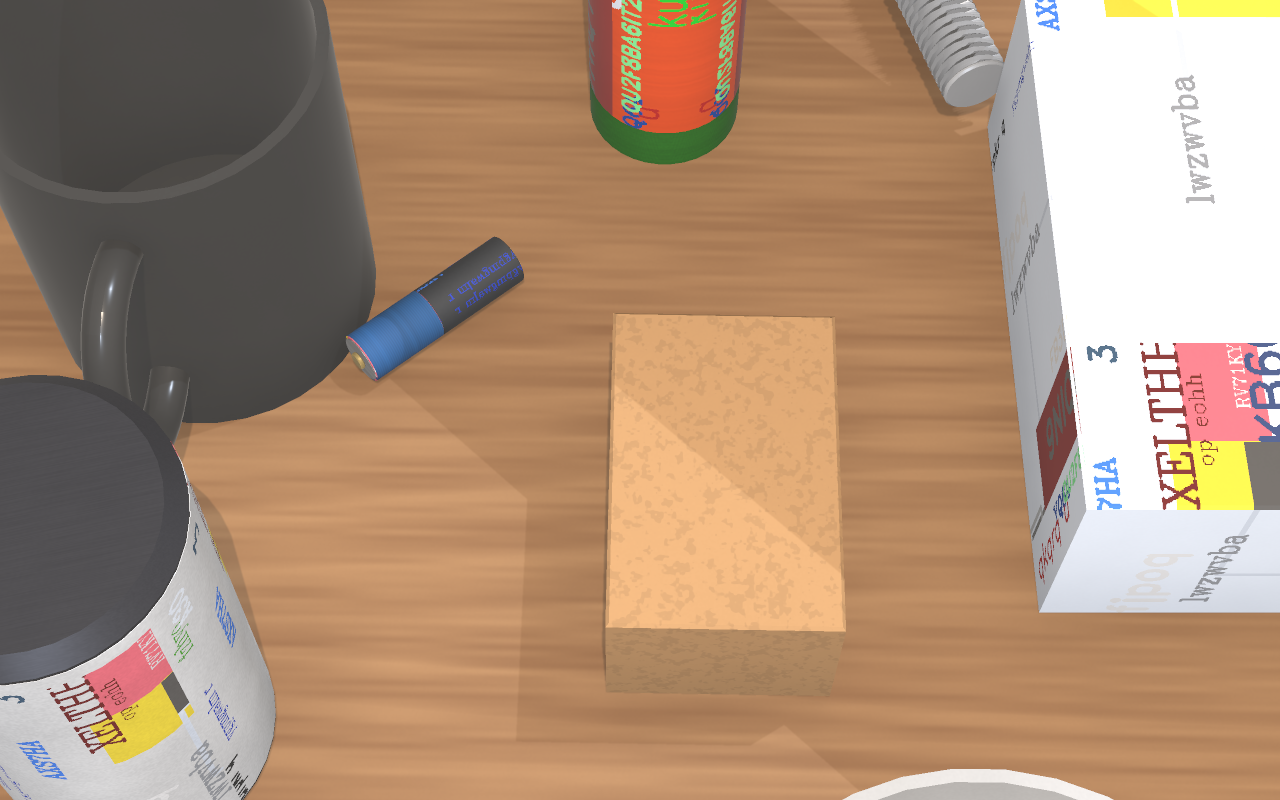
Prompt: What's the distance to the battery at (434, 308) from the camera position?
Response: It's roughly 54.1 centimeters from the lens.

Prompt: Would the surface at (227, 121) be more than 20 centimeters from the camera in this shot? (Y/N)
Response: Y

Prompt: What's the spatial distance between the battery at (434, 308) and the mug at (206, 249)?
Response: The distance is about 8.5 centimeters.

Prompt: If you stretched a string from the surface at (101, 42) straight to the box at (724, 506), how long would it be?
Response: Straight line: 20.1 centimeters.

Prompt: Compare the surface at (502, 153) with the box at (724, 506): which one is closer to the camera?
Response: The box at (724, 506) sits closer.

